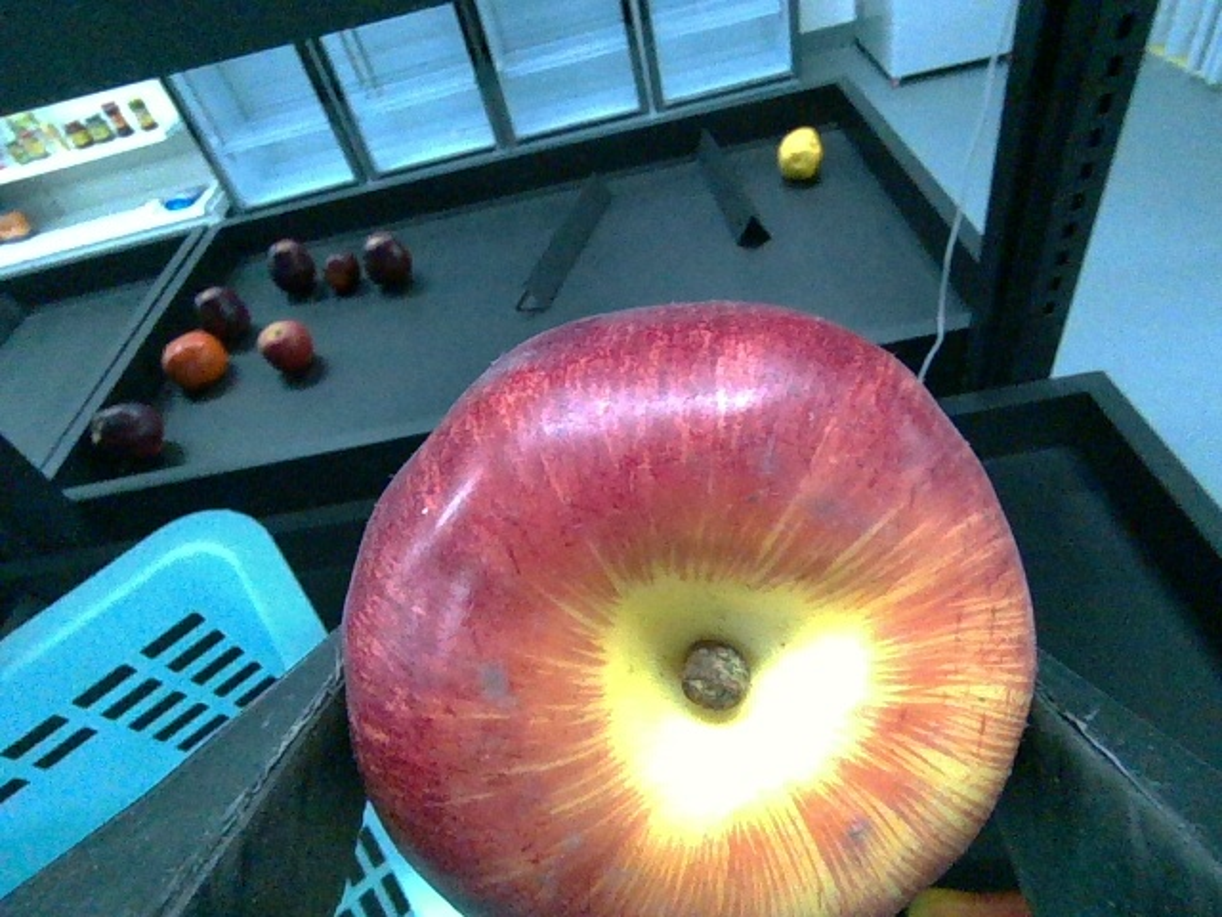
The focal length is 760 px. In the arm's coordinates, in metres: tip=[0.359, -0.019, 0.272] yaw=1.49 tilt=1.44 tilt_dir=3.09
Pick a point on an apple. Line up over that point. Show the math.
Apple: at (697, 612)
Going straight down, the gripper lands at: (670, 638)
Error right in the image ≈ 0.007 m
Error up in the image ≈ -0.019 m (measured in the arm's xy plane; from this camera angle, the point appears above the landing spot)
Image right, in the arm's axes = (cos(yaw), sin(yaw)) = (cos(1.49), sin(1.49)) = (0.081, 0.997)
Image up, in the arm's axes = (-sin(yaw), cos(yaw)) = (-0.997, 0.081)
Move = error right × image right + error up × image up = 0.007 × (0.081, 0.997) + (-0.019) × (-0.997, 0.081) = (0.020, 0.005) m
Goal = tip + move = (0.359, -0.019) + (0.020, 0.005) = (0.379, -0.014) m
Length of the move = √(0.020² + 0.005²) = 0.021 m
Lined up before the move (within 0.02 m)? 0.021 ≥ 0.02, so no
